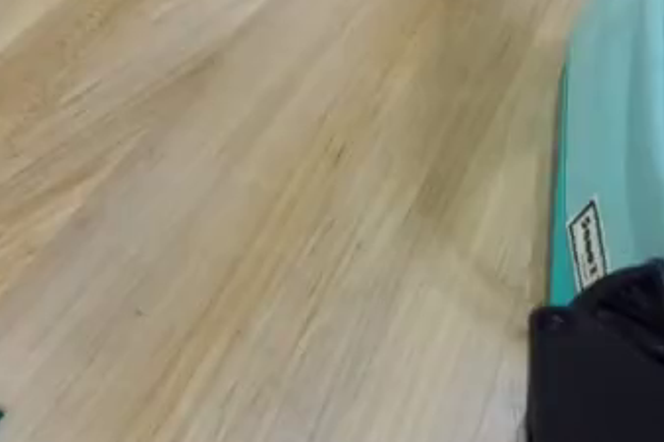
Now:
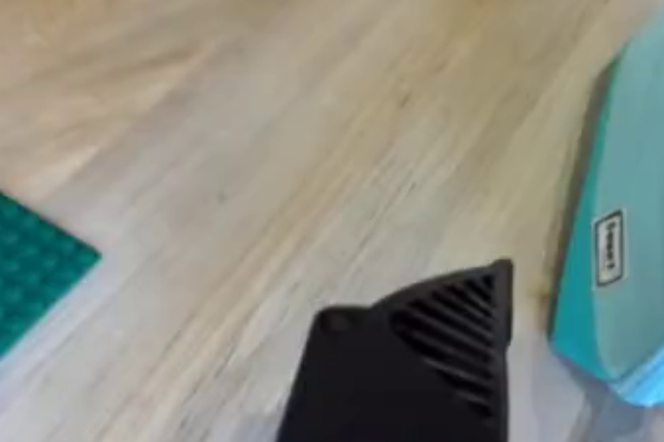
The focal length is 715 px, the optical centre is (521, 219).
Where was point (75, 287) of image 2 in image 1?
out of view
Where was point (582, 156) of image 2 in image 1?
[558, 160]
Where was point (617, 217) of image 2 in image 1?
[591, 209]
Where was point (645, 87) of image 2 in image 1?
[593, 54]
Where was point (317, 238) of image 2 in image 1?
[250, 332]
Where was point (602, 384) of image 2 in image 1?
hidden
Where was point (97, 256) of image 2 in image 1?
out of view
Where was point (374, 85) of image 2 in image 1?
[301, 148]
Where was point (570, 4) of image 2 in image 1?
[516, 6]
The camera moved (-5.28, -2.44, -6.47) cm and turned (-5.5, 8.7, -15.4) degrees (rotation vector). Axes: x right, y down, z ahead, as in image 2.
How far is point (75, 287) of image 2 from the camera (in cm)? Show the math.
In image 1: out of view, so can't triangulate
Depth ~ 26.8 cm
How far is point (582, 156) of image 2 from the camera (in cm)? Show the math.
In image 1: (558, 160)
Lens distortion: small
Without the rotation = (558, 160) rotated by (5.5, -8.7, 15.4) degrees = (474, 88)
Shift in x = 474 - 582 = -108 px
Pixels from centre = 474 - 521 = -47 px
Depth = (focal length * move right - pixels from centre * move ahead) / shift = (715 * (-5.28) - (-47) * (-6.47)) / (-108) = (-3775.2 - 304.09) / (-108) = -4079.29 / (-108) = 37.8 cm
